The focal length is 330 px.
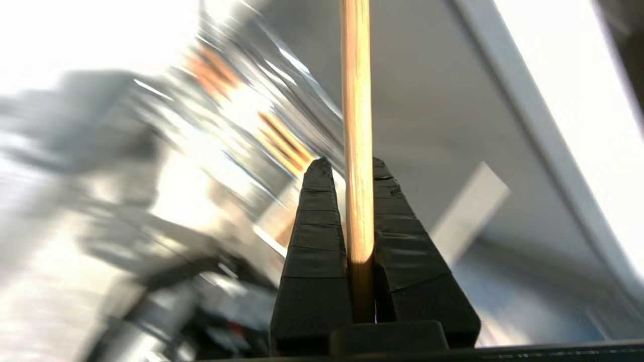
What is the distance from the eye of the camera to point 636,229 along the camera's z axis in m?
0.412

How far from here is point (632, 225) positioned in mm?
410
